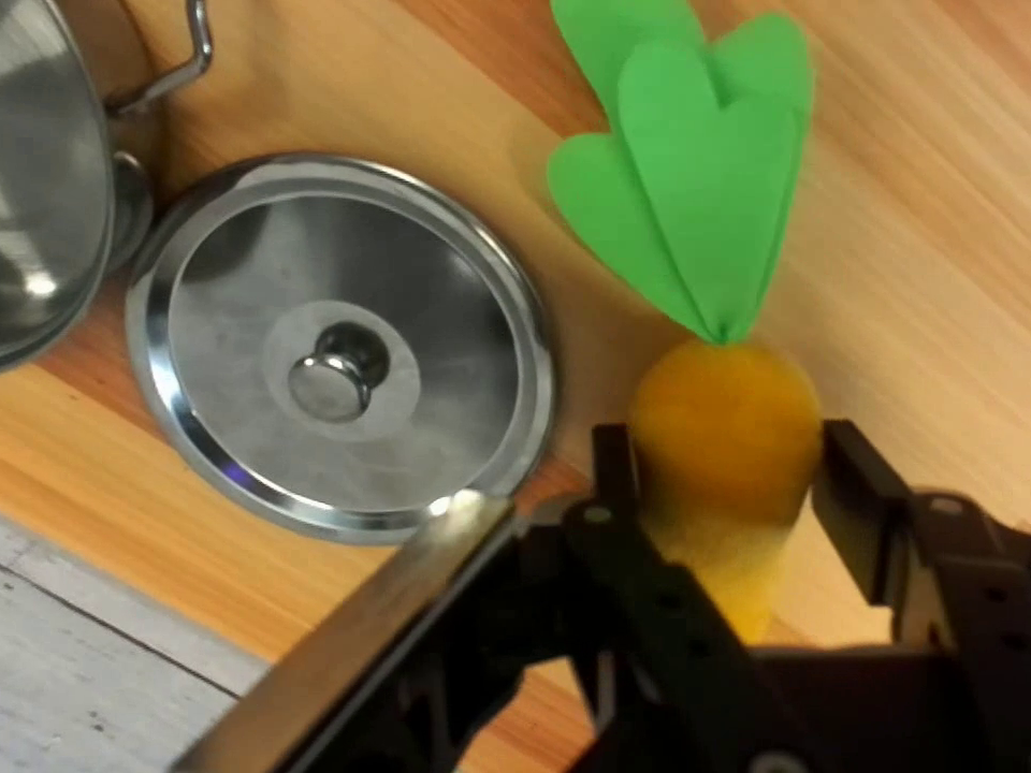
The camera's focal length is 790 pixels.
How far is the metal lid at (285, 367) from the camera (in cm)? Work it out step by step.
Actual size ≈ 9.5 cm
Endpoints: (160, 422), (516, 267)
Size in pixels = √((516 - 160)² + (422 - 267)²) = 388 px
Depth = focal length × actual size / size in pixels = 790 × 9.5 / 388 = 19.3 cm
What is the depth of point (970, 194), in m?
0.169
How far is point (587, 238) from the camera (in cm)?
16.9
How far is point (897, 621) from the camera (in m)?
0.129
